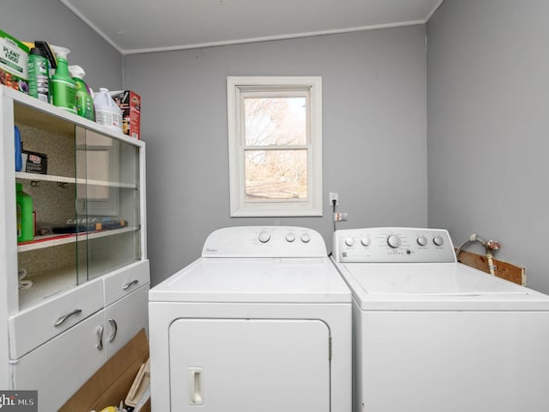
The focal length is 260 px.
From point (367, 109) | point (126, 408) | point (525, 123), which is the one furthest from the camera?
point (367, 109)

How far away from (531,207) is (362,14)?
1.54 m

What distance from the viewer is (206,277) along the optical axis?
3.70 feet

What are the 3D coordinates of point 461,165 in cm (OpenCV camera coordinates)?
(113, -24, 152)

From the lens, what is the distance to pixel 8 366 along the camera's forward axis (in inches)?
35.2

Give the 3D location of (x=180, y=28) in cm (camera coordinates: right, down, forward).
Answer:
(-64, -120, 176)

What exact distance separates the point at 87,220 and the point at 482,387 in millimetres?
1803

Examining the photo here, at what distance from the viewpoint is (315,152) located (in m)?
1.93

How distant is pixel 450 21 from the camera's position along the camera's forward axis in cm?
158

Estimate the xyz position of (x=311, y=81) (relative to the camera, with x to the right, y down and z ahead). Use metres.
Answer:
(0.28, -0.93, 1.91)

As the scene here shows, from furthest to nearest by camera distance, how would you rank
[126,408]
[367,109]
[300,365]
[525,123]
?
[367,109] > [126,408] > [525,123] > [300,365]

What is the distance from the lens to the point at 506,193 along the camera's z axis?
119 centimetres

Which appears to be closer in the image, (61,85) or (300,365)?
(300,365)

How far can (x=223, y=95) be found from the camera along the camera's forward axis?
1957mm

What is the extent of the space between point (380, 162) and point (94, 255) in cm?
194

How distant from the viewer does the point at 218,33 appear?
5.98ft

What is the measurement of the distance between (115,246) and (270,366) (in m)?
1.26

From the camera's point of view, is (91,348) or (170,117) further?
(170,117)

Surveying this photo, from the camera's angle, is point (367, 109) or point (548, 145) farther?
point (367, 109)

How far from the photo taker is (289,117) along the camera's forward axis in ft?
6.67

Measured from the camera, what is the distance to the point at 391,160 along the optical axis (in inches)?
75.5

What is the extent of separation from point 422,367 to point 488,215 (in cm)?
94

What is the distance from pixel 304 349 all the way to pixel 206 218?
1341 mm
